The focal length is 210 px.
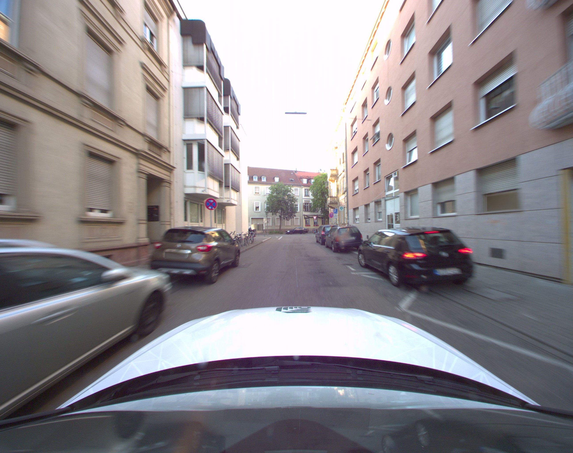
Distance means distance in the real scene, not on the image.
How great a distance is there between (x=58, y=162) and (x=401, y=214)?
44.1 ft

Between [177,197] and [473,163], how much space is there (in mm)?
12487

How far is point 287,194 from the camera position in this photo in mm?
44260

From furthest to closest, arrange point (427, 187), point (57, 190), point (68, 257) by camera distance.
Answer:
1. point (427, 187)
2. point (57, 190)
3. point (68, 257)

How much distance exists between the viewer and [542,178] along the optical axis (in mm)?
5017

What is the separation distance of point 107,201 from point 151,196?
117 inches

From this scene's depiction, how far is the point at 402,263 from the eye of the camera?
502 cm

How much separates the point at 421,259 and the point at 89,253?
5.74 m

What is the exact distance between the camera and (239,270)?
787cm

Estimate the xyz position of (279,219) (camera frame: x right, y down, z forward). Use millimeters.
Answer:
(-2812, -1447, 53891)

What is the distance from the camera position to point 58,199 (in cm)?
545

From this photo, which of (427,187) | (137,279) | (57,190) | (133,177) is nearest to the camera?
(137,279)

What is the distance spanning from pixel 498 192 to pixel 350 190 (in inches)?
596

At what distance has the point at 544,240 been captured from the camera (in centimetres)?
500

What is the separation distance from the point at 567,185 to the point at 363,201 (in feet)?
43.1

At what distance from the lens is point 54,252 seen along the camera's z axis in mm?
2053

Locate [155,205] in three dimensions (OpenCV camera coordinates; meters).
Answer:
(-6.30, -0.90, 9.99)

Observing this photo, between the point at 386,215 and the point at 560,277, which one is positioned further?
the point at 386,215

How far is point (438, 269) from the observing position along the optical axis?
4.70 metres

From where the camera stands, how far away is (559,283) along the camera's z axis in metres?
4.63

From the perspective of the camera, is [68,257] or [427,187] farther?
[427,187]

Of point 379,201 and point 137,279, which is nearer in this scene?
point 137,279

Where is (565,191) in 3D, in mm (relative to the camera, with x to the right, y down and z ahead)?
(6004, -723, 4682)
